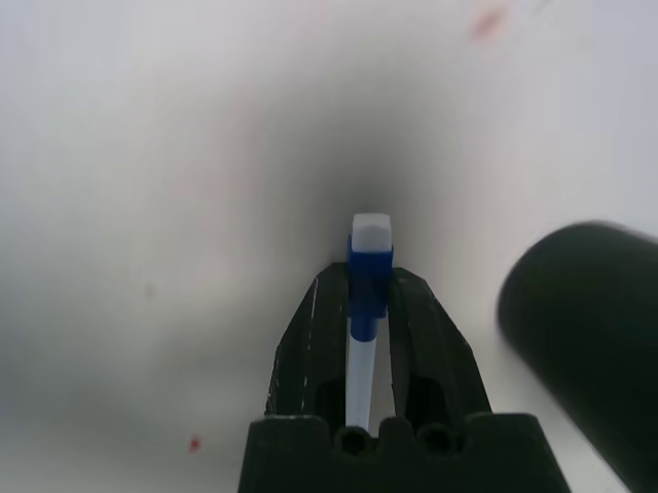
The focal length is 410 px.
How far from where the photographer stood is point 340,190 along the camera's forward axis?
128 mm

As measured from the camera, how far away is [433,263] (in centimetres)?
14.5

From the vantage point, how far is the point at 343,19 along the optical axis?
0.356ft

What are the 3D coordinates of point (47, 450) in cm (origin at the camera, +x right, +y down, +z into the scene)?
(-10.0, 7.4, 14.4)

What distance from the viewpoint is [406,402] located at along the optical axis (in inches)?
3.35

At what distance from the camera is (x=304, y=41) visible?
0.357 feet

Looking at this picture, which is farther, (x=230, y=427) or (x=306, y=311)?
(x=230, y=427)

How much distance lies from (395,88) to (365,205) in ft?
0.119

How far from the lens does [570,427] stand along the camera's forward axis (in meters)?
0.199

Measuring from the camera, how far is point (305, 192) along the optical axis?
0.126 meters

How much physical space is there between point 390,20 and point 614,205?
4.32 inches

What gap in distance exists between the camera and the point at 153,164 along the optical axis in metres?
0.114

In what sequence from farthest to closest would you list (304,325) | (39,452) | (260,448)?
(39,452)
(304,325)
(260,448)

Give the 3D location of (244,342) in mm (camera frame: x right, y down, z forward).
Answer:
(-28, 35, 143)

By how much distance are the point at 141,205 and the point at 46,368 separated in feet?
0.216

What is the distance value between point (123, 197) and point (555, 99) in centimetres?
13.7

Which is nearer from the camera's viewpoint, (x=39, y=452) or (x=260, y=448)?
(x=260, y=448)

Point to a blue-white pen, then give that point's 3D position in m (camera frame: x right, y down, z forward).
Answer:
(370, 241), at (0.013, -0.001, 0.115)
